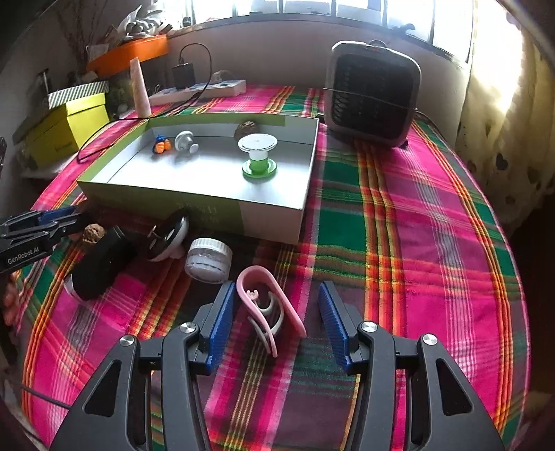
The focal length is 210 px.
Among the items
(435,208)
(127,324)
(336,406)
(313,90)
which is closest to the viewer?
(336,406)

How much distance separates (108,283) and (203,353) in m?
0.112

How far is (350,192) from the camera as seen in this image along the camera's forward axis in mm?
182

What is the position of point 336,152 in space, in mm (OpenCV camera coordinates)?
(69, -92, 226)

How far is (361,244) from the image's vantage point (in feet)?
0.482

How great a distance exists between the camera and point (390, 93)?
180mm

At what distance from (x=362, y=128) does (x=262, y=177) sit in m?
0.147

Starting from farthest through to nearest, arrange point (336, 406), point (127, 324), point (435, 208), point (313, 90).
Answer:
point (313, 90) > point (435, 208) > point (127, 324) > point (336, 406)

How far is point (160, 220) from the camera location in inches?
6.32

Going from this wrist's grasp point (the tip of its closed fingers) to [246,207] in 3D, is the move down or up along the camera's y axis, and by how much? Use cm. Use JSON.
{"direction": "up", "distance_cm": 5.2}

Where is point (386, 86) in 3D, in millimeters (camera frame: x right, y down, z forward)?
(126, -166, 176)

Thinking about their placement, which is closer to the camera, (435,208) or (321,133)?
(435,208)

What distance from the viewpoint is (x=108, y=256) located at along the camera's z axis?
115 millimetres

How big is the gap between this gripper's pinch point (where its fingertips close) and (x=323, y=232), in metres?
0.055

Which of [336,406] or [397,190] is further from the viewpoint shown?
[397,190]

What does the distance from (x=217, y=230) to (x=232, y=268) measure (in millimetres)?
33

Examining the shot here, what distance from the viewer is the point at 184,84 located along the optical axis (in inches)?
15.24

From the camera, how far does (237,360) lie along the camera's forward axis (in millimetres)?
100

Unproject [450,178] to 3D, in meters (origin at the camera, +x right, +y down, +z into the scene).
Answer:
(0.237, -0.074, 0.212)

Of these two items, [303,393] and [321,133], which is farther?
[321,133]

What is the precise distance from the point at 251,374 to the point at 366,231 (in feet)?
0.417

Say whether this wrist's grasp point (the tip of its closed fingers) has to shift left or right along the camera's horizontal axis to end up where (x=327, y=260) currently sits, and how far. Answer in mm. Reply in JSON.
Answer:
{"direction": "right", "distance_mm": 33}

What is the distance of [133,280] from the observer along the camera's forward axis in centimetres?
12.7

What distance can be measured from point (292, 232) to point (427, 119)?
0.521m

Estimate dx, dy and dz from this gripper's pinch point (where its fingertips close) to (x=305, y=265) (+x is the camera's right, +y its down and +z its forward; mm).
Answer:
(18, -15, 7)

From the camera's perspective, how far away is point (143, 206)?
0.153 m

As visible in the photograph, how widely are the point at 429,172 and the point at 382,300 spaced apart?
20.0 centimetres
